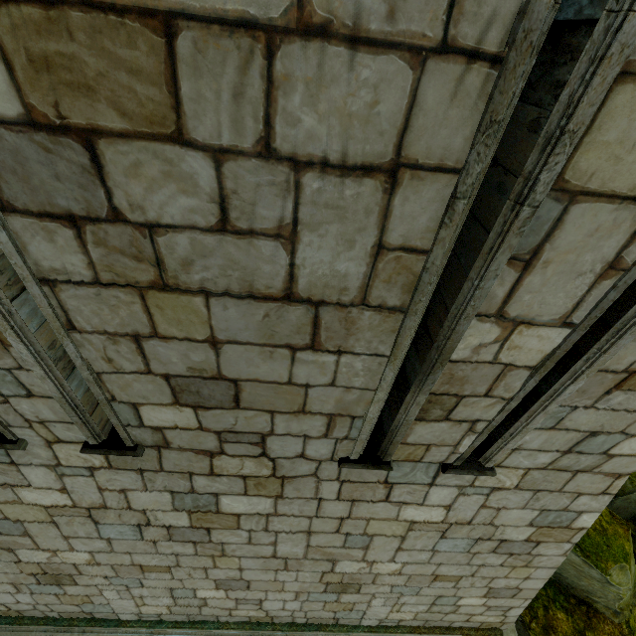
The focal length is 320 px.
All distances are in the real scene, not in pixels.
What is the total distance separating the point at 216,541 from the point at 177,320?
10.8ft

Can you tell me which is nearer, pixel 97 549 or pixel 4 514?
pixel 4 514

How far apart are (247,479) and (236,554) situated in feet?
5.33

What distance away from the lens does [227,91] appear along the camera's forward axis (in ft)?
3.47

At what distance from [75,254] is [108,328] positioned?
0.48m

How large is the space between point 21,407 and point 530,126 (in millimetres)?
3535

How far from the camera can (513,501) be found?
331cm

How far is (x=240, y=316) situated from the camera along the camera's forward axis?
1735 millimetres

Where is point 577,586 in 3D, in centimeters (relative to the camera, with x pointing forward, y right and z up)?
(615, 502, -520)

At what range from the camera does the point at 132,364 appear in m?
2.02

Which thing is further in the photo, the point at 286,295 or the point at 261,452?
the point at 261,452

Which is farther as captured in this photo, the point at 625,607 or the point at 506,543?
the point at 625,607

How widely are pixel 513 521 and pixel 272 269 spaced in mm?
3987

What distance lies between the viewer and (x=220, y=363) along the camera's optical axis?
2006mm

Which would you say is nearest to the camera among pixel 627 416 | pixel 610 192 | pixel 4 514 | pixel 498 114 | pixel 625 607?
pixel 498 114

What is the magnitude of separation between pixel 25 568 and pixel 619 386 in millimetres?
6704

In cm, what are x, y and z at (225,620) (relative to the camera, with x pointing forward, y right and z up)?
(520, -152, -494)

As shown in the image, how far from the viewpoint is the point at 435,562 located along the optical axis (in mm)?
4090

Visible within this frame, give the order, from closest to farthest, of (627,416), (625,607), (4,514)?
1. (627,416)
2. (4,514)
3. (625,607)

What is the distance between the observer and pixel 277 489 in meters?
3.18

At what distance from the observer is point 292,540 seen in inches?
147

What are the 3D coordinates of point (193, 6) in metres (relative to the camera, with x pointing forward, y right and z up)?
(0.92, -0.36, 0.90)

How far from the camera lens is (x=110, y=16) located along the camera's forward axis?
3.07 ft
